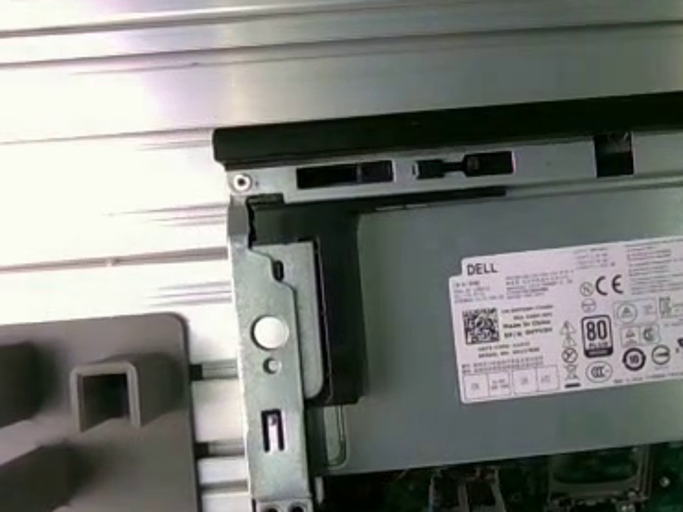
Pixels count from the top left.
3D distance between the surface at (380, 387) and the surface at (120, 234) - 21.6 centimeters
the power-supply box at (569, 321) z distance from camera - 20.9 centimeters
camera depth of the surface at (120, 234) - 38.5 centimeters
direct distance the surface at (544, 19)–the power-supply box at (569, 321) - 21.2 centimeters
lens-to-surface at (74, 286) distance - 38.7 centimeters
